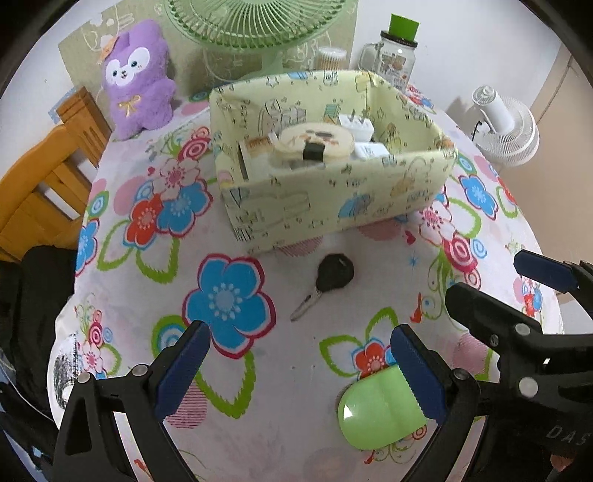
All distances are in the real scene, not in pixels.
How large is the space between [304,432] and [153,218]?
10.61 inches

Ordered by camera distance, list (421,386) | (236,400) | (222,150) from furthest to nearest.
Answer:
(236,400) > (222,150) > (421,386)

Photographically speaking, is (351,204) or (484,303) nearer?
(484,303)

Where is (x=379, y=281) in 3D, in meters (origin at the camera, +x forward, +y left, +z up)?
(0.203, -0.075, -0.021)

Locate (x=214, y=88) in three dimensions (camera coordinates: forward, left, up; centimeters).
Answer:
(34.4, 17.2, 34.9)

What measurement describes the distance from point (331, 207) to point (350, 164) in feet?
0.138

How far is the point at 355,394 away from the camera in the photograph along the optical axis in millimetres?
157

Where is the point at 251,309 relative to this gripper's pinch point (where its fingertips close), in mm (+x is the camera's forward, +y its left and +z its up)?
(59, 40, -8)

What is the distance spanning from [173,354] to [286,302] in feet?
0.405

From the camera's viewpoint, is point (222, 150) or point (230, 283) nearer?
point (222, 150)

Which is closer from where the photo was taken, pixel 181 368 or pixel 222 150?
pixel 181 368

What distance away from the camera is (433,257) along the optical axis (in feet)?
0.701

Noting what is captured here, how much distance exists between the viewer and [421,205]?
0.211 meters

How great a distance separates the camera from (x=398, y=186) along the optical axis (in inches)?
6.37

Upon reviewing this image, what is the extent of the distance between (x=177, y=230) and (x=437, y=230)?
28.9 cm

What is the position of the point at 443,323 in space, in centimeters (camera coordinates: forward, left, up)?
(18.7, -14.4, -6.5)

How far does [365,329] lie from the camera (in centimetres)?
18.6

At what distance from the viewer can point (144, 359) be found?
0.541ft

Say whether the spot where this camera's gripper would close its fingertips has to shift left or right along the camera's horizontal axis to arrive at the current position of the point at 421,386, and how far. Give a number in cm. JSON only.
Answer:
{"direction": "right", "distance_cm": 4.9}

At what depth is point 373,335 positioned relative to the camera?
0.184m

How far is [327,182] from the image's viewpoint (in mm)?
135

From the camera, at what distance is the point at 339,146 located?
0.180 m

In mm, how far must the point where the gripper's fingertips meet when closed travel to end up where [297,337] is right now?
60

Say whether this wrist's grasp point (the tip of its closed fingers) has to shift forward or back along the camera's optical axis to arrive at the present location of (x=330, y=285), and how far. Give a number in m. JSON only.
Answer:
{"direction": "forward", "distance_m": 0.065}

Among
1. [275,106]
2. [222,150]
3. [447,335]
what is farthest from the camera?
[275,106]

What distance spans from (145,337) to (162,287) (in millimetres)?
53

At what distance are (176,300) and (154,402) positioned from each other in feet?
0.497
